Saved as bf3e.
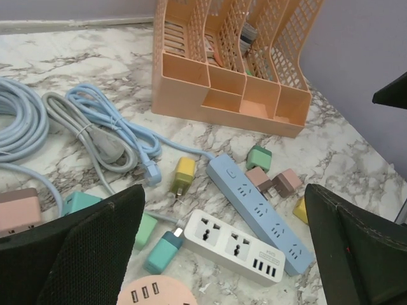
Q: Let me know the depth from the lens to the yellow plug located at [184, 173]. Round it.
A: The camera depth at the yellow plug located at [184, 173] is 0.41 meters.
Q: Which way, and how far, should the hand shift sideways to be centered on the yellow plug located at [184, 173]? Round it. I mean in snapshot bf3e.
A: The lateral offset of the yellow plug located at [184, 173] from the gripper fingertips is 0.07 meters to the left.
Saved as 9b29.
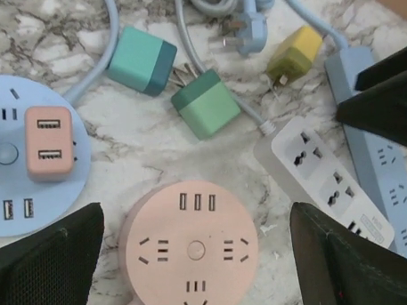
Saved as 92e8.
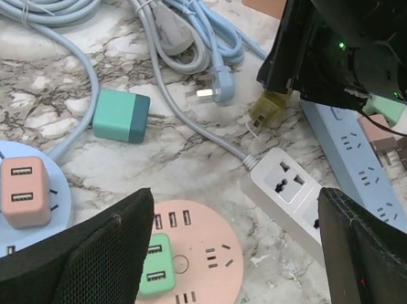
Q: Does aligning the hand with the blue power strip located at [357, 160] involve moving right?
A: Yes.
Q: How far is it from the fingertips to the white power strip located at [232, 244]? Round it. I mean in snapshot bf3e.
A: Measured from the fingertips, the white power strip located at [232, 244] is 0.27 meters away.
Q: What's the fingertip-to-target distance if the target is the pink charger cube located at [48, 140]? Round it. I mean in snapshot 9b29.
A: The straight-line distance between the gripper tips and the pink charger cube located at [48, 140] is 0.12 meters.
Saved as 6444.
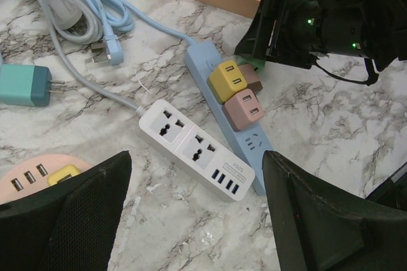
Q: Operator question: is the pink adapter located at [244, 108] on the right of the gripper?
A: Yes.
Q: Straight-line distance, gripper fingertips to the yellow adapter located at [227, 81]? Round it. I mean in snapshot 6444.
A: The gap between the jaw tips and the yellow adapter located at [227, 81] is about 0.20 meters.
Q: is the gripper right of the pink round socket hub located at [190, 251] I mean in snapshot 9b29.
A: Yes.
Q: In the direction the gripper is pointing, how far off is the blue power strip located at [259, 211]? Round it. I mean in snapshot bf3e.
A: Depth-wise, along the approach, the blue power strip located at [259, 211] lies in front of the fingers by 0.14 meters.
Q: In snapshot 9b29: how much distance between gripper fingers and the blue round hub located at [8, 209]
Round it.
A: The blue round hub located at [8, 209] is located 0.16 meters from the end effector's fingertips.
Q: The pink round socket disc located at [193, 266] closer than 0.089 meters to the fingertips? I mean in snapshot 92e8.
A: No.
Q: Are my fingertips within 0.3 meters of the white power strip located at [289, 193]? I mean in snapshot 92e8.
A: Yes.
